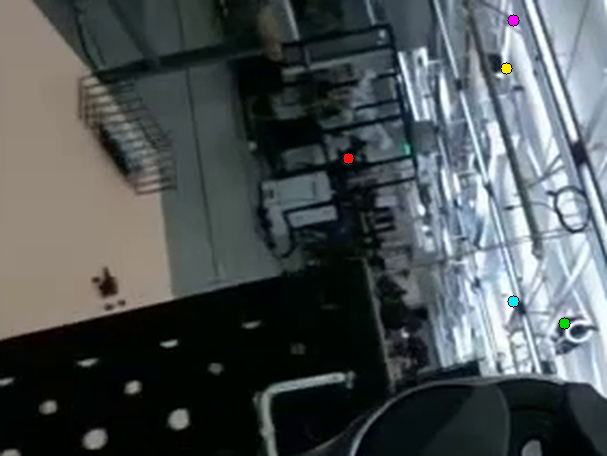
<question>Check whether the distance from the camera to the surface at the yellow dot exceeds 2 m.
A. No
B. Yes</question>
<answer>B</answer>
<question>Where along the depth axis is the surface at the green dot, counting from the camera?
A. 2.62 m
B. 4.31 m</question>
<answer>B</answer>
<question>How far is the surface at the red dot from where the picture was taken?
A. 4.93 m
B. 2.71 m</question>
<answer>A</answer>
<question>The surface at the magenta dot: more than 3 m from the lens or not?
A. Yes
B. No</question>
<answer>A</answer>
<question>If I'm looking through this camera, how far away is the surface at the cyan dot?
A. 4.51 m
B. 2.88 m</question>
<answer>A</answer>
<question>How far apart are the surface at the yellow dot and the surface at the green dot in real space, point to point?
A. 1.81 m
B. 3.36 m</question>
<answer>A</answer>
